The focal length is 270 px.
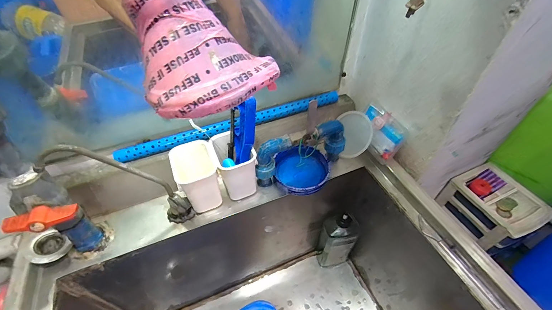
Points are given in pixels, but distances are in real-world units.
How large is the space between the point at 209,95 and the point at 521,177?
85.5 centimetres

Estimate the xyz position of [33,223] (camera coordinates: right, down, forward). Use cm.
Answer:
(-33.3, 9.5, 36.4)

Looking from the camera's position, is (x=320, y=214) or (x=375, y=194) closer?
(x=375, y=194)

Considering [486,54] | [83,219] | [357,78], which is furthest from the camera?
[357,78]

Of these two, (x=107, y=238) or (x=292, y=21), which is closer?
(x=107, y=238)

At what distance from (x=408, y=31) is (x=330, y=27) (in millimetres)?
246

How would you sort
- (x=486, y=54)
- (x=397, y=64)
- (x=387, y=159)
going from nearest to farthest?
(x=486, y=54) → (x=397, y=64) → (x=387, y=159)

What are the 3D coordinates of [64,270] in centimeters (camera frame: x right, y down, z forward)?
(-36.1, 19.6, 45.2)

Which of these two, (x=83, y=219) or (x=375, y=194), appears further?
(x=375, y=194)

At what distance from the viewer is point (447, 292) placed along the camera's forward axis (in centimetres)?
68.1

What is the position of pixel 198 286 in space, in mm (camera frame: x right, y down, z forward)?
(-241, 407, 825)

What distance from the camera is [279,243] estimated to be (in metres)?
0.855

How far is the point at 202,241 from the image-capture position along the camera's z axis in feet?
2.896

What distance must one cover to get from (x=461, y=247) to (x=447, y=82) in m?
0.274

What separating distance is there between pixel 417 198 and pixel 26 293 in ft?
2.204

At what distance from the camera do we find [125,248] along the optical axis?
47.7 cm

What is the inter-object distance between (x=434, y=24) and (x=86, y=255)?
27.25 inches

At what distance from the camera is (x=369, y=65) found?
57.5cm

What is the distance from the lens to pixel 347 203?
0.672 meters

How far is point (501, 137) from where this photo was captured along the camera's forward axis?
1.870 ft

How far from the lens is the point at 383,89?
559 millimetres

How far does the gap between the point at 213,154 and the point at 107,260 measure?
26.2 centimetres

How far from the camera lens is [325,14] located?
26.40 inches
